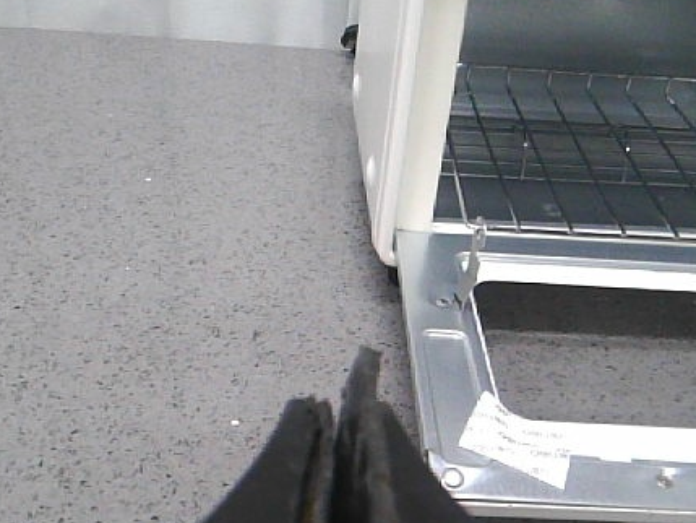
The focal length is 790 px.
Measured from the camera, the point at (200, 5) is 71.9 cm away.
From where the picture was taken, the point at (279, 64) is about 69.2 cm away.
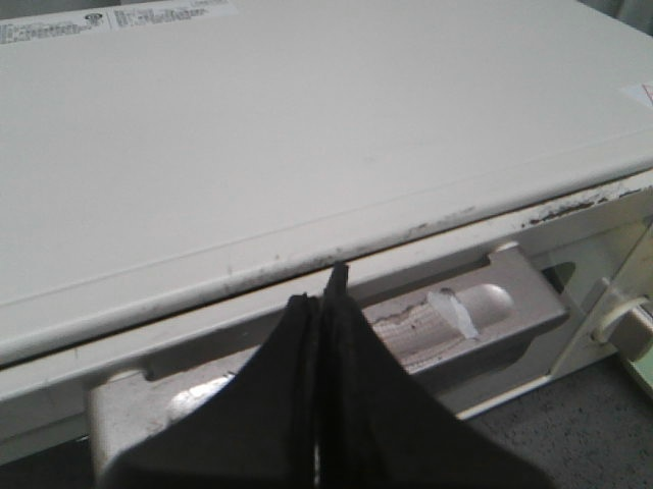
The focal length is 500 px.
Measured from the camera, the point at (430, 260) is 14.5 cm away.
From where the picture was taken, the point at (106, 223) is about 14.1 cm away.
